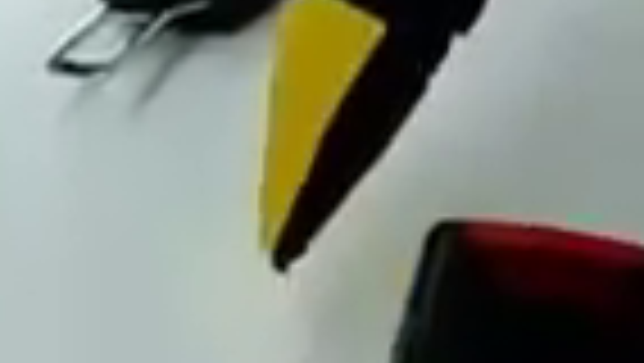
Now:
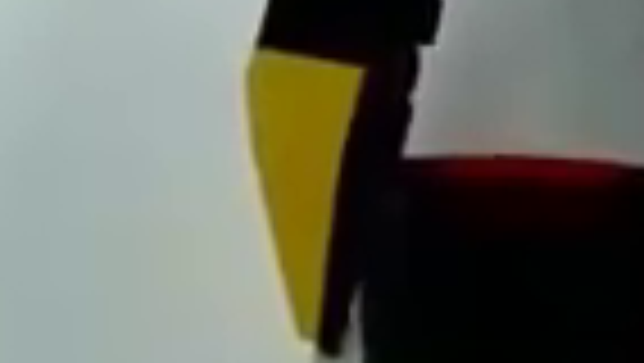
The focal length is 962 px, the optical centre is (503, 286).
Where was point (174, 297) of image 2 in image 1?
out of view
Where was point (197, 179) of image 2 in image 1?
out of view
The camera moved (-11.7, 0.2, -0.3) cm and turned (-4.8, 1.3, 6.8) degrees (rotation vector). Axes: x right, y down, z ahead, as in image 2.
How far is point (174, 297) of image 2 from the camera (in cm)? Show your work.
Same point in image 1: out of view, so can't triangulate
Depth by eye ≈ 17.9 cm
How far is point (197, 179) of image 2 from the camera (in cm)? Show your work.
Same point in image 1: out of view, so can't triangulate
Depth by eye ≈ 19.9 cm
